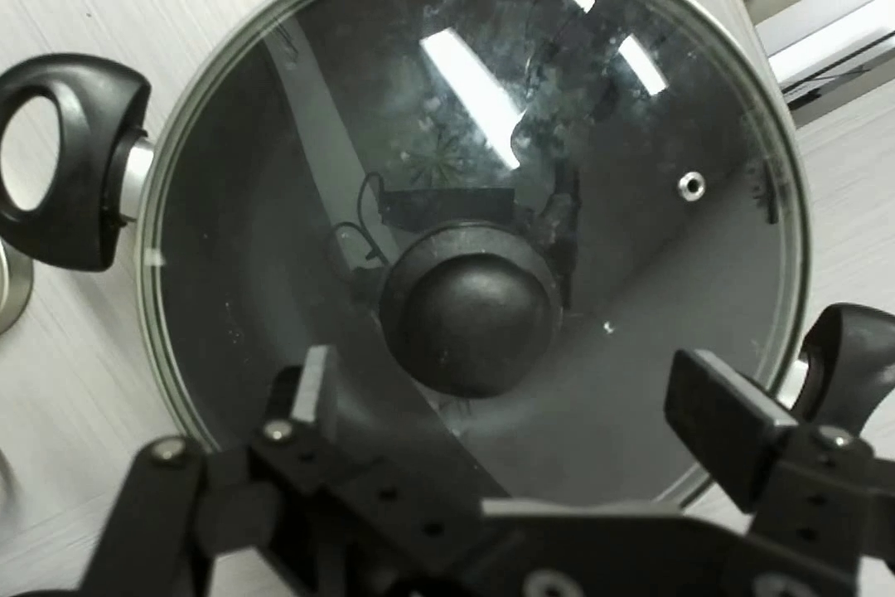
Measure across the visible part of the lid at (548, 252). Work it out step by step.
Real size ≈ 24.1 cm
Endpoints: (143, 252), (805, 252)
Apparent size = 805 - 143 = 662 px
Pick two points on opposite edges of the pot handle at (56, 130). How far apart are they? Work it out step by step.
Real size ≈ 7.9 cm
Endpoints: (26, 254), (75, 54)
Apparent size = sqrt((75 - 26)^2 + (254 - 54)^2) = 206 px
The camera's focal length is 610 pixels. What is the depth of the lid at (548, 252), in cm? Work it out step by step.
Depth = focal length * real size / apparent size = 610 * 24.1 / 662 = 22.2 cm
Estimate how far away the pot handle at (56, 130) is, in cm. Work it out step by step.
Depth = focal length * real size / apparent size = 610 * 7.9 / 206 = 23.4 cm
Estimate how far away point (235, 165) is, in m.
0.238
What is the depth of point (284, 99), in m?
0.228
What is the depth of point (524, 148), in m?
0.208
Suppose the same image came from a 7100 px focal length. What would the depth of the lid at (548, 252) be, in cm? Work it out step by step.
Depth = focal length * real size / apparent size = 7100 * 24.1 / 662 = 258.5 cm
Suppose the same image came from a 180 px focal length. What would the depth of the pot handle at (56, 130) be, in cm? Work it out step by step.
Depth = focal length * real size / apparent size = 180 * 7.9 / 206 = 6.9 cm
